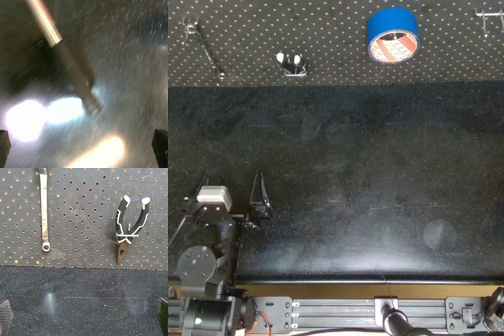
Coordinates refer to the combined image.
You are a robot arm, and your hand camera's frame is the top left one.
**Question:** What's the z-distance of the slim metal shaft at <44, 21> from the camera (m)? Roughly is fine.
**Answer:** 0.14 meters

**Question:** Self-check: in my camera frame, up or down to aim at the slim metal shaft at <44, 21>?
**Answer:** up

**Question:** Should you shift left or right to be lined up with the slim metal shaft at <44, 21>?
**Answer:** left

